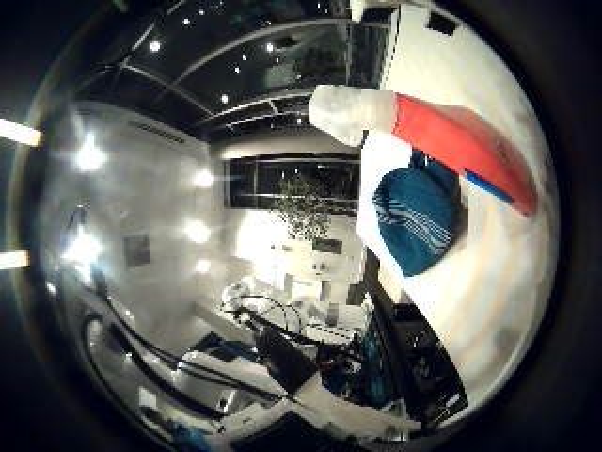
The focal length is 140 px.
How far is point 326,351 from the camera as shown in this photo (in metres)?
0.520

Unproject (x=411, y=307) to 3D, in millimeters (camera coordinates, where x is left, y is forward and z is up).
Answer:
(-340, 326, -266)

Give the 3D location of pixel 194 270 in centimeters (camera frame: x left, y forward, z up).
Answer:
(265.9, 293.6, -120.1)

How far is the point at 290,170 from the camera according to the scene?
3.610 meters

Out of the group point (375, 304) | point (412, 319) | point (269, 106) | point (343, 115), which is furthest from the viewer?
point (269, 106)

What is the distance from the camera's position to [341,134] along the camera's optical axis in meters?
0.075

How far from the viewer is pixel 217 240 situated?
368.7 cm

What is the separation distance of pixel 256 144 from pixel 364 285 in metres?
3.795

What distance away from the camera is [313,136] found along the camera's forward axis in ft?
8.300

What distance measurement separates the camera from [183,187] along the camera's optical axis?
2.630 metres

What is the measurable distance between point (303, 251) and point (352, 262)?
1.195m

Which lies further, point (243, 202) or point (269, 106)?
point (243, 202)

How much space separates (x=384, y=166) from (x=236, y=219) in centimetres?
400.0

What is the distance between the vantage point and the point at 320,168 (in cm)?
342.9

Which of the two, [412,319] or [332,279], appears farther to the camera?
[332,279]

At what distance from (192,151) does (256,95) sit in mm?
2078

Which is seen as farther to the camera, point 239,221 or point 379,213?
point 239,221

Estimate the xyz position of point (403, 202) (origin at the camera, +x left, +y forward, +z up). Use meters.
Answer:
(-0.220, 0.265, 0.043)

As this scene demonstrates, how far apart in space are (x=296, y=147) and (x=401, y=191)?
280.5 cm

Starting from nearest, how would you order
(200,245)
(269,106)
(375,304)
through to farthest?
(375,304) → (269,106) → (200,245)

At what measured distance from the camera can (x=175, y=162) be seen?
235.4 centimetres

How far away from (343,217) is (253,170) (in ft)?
9.219

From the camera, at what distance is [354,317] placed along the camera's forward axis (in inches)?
18.11
